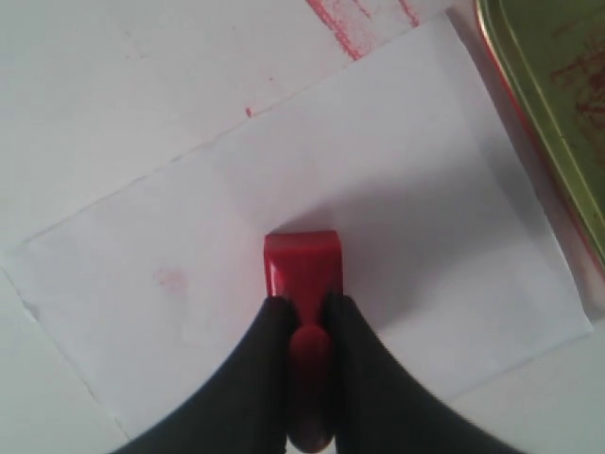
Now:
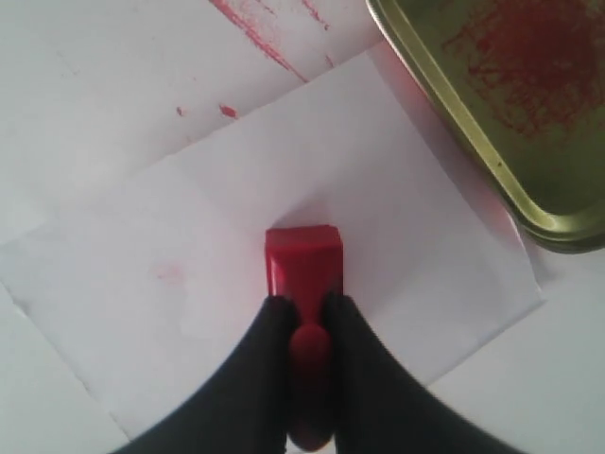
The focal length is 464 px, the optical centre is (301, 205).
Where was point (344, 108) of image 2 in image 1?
[430, 131]
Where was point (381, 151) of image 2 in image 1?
[463, 184]
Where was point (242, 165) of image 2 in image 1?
[307, 181]
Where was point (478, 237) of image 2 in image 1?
[556, 292]
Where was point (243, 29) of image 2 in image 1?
[333, 31]
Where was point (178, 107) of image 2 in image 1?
[246, 108]
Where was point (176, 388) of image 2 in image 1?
hidden
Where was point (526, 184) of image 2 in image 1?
out of view
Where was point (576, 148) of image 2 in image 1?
out of view
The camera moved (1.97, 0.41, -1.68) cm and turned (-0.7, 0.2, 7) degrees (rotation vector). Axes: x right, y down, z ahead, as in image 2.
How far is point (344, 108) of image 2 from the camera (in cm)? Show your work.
Match in image 1: (430, 131)
Lens distortion: small
Corrected for the turn = (430, 131) rotated by (0.7, -0.2, -7) degrees = (418, 110)
Parallax in x = 418 - 344 = 74 px
Pixels from centre = 418 - 301 = 117 px
Depth = (focal length * move right - pixels from centre * move ahead) / parallax = (464 * 1.97 - 117 * (-1.68)) / 74 = (914.08 - (-196.56)) / 74 = 1110.64 / 74 = 15.0 cm
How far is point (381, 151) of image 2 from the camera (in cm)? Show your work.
Match in image 1: (463, 184)
Lens distortion: small
Corrected for the turn = (463, 184) rotated by (0.7, -0.2, -7) degrees = (457, 159)
Parallax in x = 457 - 381 = 76 px
Pixels from centre = 457 - 301 = 156 px
Depth = (focal length * move right - pixels from centre * move ahead) / parallax = (464 * 1.97 - 156 * (-1.68)) / 76 = (914.08 - (-262.08)) / 76 = 1176.16 / 76 = 15.5 cm
